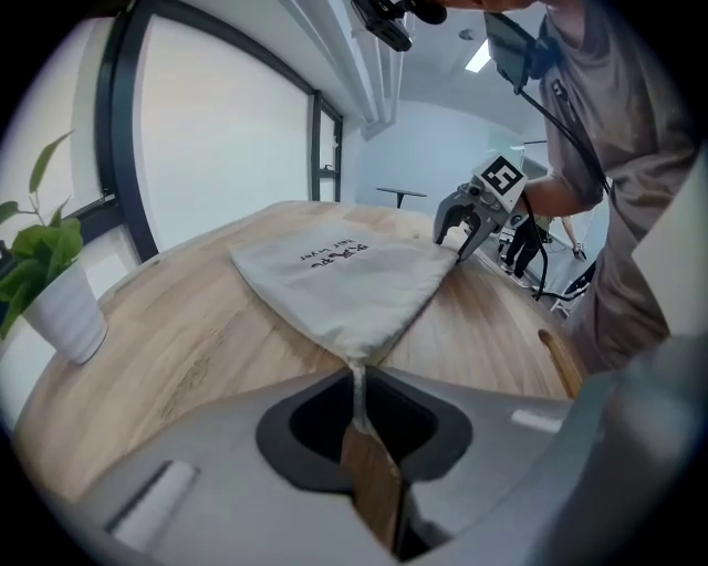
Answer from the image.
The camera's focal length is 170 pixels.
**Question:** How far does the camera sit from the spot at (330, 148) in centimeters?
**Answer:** roughly 176.6 cm

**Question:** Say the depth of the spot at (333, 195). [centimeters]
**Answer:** roughly 228.5 cm

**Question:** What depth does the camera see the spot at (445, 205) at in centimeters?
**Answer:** roughly 26.1 cm

